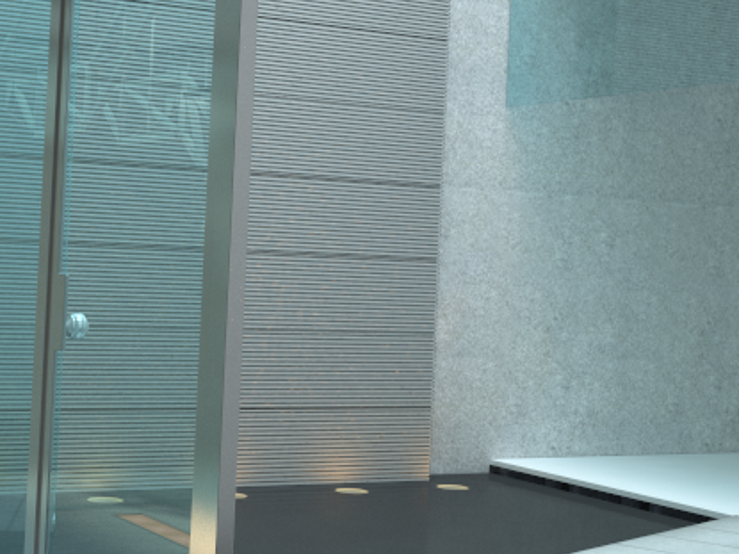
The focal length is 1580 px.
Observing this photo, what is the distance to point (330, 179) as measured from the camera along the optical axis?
6.42m

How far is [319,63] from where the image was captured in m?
6.36

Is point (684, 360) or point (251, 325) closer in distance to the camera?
point (251, 325)

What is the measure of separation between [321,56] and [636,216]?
75.4 inches

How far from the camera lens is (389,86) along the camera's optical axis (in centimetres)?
654

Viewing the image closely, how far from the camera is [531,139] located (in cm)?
713

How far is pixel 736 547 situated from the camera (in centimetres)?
507

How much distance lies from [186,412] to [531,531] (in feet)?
10.8

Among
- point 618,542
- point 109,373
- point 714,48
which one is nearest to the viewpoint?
point 109,373

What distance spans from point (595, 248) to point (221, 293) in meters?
5.17

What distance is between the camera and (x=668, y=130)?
297 inches

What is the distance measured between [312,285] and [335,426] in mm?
585

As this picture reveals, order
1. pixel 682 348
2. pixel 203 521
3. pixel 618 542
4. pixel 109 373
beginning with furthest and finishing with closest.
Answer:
pixel 682 348 → pixel 618 542 → pixel 109 373 → pixel 203 521

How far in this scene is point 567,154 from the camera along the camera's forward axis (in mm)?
7238

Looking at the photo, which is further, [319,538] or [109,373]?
[319,538]

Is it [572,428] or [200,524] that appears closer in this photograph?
[200,524]

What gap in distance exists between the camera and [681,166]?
24.9ft

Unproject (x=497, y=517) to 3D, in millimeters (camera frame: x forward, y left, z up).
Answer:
(5818, -467, -876)

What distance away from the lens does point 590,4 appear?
21.5ft

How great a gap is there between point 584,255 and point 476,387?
0.83 meters

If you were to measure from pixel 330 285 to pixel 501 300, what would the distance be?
3.27 feet

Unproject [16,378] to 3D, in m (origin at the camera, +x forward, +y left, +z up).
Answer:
(3.17, 0.71, -0.20)

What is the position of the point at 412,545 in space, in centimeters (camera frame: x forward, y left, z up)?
(515, -14, -87)
